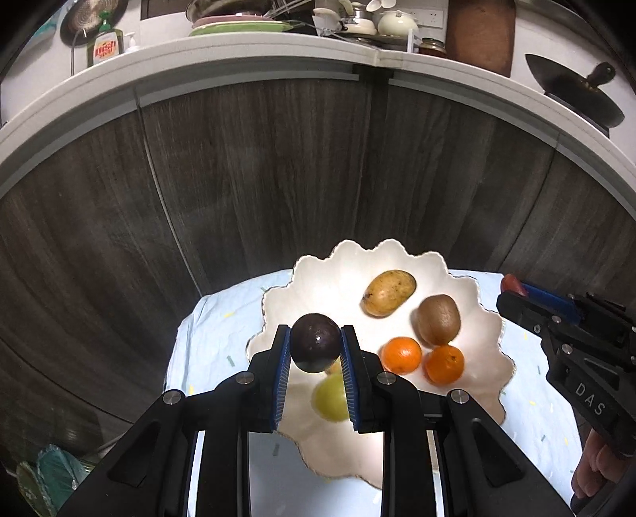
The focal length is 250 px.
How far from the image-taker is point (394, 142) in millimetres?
449

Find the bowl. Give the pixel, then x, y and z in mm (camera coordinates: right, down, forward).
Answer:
(349, 258), at (44, -15, 308)

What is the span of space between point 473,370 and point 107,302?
521mm

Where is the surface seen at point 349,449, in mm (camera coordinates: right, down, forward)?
(33, 170, 185)

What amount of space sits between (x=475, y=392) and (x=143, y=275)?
18.78 inches

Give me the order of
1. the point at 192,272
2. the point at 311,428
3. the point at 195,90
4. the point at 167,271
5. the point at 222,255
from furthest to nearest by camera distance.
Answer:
1. the point at 222,255
2. the point at 192,272
3. the point at 167,271
4. the point at 195,90
5. the point at 311,428

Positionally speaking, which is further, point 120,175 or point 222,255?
point 222,255

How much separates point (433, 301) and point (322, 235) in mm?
377

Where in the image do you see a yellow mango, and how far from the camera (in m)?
(389, 293), 0.287 m

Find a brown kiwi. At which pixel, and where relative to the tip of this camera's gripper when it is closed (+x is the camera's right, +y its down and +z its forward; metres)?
[439,319], offset (0.143, 0.022, 0.119)

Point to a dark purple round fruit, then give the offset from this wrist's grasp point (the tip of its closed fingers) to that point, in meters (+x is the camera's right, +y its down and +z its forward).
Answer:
(316, 343), offset (0.001, -0.003, -0.028)

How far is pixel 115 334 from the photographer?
0.308 meters

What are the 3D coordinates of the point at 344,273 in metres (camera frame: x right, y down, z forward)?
(0.036, 0.003, 0.307)

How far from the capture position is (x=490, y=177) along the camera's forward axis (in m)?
0.332

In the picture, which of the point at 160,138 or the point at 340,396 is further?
the point at 160,138

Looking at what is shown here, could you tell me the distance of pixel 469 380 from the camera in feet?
0.741

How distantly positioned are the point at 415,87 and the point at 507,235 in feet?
1.089

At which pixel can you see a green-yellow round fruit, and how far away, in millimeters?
[331,397], 196 millimeters

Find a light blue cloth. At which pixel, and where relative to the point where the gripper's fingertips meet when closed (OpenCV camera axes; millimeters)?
(206,337), offset (-136, 50, 146)

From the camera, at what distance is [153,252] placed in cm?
30.6

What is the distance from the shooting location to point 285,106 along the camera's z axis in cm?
32.1

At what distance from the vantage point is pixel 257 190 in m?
0.387

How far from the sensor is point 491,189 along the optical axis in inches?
13.47
